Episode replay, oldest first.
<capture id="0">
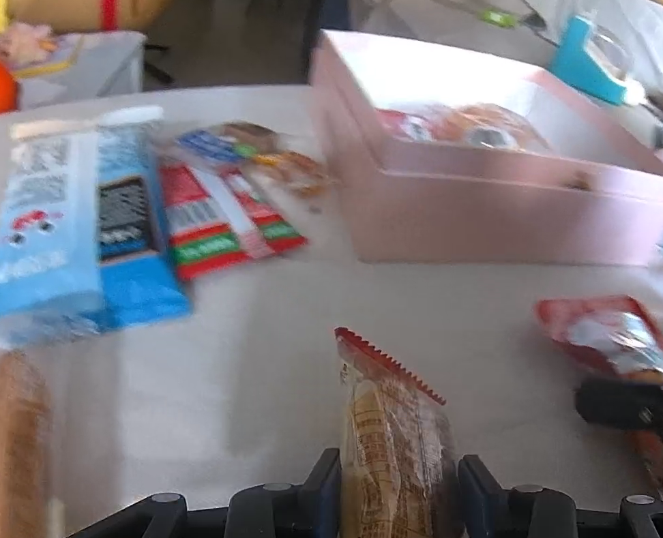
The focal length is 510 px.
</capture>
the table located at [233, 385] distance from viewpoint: 181 mm
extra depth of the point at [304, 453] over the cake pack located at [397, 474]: 43 mm
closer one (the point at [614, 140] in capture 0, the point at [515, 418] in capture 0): the point at [515, 418] in capture 0
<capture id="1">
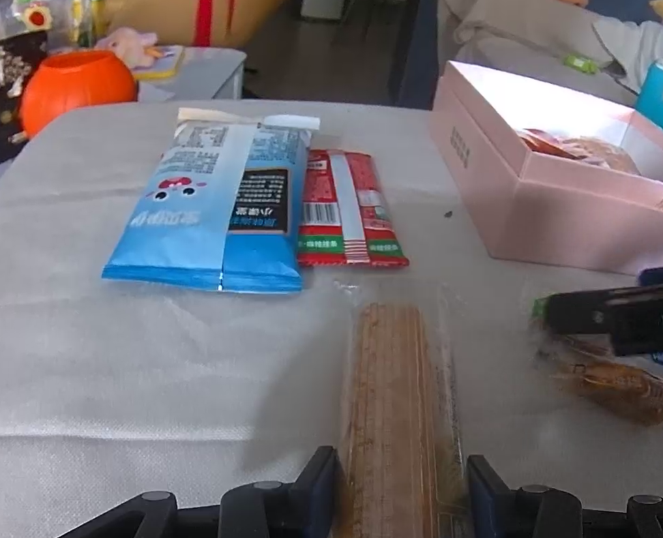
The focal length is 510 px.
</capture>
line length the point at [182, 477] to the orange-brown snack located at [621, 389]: 177 mm
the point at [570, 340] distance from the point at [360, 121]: 273 mm
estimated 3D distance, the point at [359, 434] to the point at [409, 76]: 1959 mm
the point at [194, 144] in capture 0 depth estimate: 269 mm
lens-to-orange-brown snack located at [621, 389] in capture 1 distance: 188 mm
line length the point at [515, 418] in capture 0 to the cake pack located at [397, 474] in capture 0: 86 mm
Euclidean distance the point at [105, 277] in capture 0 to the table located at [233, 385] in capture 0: 71 mm
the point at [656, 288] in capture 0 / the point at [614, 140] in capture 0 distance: 114 mm
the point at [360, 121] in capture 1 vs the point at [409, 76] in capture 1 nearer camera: the point at [360, 121] in capture 1
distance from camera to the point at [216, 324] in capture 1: 209 mm
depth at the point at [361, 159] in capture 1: 341 mm
